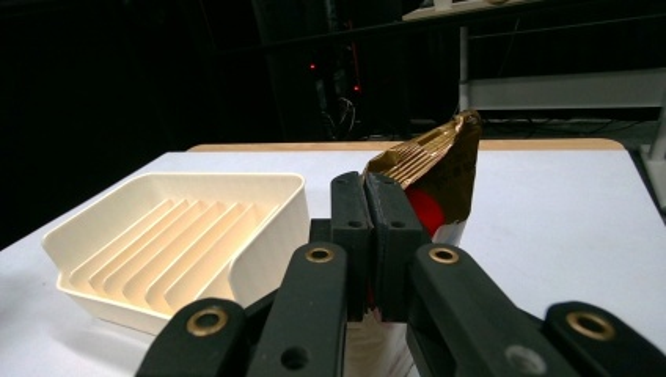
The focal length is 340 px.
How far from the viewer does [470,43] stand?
5.304ft

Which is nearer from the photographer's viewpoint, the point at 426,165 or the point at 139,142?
the point at 426,165

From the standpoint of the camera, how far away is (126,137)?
53.24 inches

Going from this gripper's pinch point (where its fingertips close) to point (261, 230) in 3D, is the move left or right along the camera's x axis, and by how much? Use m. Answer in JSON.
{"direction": "left", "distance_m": 0.060}

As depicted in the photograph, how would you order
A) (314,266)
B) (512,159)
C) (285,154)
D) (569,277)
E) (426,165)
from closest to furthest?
(314,266) → (426,165) → (569,277) → (512,159) → (285,154)

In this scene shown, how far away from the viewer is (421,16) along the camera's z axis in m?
1.099

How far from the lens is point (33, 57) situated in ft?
3.543

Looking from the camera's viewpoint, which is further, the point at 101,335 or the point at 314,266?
the point at 101,335

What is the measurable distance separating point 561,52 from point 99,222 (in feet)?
5.947

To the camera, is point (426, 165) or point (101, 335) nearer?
point (426, 165)

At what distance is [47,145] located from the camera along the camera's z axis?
1.127 metres

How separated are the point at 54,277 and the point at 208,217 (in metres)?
0.242

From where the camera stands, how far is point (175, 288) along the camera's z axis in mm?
259

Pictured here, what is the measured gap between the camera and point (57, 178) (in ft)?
3.797

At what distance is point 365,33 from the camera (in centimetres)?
113.2

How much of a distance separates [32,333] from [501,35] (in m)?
1.866

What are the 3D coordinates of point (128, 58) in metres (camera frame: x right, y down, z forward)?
(-0.802, -0.508, 1.330)

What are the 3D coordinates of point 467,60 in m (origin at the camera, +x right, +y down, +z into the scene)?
(0.603, -0.572, 1.521)

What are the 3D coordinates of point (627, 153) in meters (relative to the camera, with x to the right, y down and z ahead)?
(0.342, -0.041, 0.393)

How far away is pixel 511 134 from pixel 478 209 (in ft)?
5.876

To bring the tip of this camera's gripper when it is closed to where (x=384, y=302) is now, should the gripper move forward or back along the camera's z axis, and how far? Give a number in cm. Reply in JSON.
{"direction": "back", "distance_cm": 3.0}

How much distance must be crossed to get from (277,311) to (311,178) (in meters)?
0.446

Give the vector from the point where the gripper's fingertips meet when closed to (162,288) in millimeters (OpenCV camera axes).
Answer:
(-144, 73, 157)

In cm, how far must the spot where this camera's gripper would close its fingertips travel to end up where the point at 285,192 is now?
21.6

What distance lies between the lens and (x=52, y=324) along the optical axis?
34.6cm

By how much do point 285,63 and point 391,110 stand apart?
0.633 m

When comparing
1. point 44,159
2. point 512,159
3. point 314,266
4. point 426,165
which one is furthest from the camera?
point 44,159
